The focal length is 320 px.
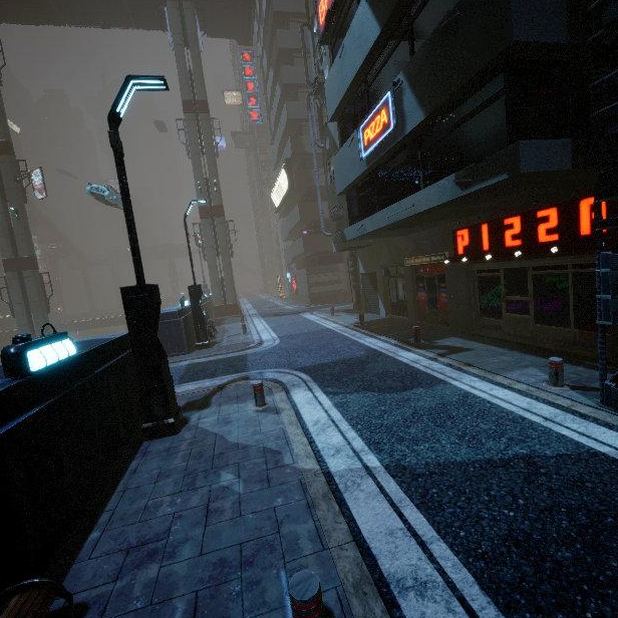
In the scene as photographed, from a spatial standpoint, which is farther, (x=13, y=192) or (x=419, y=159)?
(x=13, y=192)

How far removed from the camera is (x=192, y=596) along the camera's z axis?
300 centimetres

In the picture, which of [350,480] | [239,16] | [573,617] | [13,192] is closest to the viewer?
[573,617]

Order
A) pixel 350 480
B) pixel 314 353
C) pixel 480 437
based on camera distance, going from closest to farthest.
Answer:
1. pixel 350 480
2. pixel 480 437
3. pixel 314 353

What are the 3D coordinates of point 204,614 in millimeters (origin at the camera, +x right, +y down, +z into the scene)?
(-917, 2680, 2822)

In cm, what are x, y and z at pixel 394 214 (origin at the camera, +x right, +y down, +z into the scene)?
(247, -271, 919)

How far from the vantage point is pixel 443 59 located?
21.3ft

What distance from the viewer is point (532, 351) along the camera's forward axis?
8.62 m

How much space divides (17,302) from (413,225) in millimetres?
31217

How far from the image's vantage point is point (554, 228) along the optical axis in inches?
298

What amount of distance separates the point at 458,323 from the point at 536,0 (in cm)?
885

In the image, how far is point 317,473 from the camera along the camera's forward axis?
4580 millimetres

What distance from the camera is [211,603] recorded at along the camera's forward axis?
2912 mm

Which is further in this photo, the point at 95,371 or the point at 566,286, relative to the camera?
the point at 566,286

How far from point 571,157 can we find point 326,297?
25.8m

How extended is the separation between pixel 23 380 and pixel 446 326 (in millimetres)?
12577

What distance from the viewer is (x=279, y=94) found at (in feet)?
101

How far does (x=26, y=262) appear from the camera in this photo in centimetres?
2617

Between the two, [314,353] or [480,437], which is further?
[314,353]

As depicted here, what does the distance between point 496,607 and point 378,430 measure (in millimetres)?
3041

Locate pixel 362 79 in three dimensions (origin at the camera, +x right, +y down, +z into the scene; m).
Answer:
(1.77, -7.54, 10.55)

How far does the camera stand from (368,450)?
5.01 meters

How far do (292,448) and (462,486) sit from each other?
2592mm
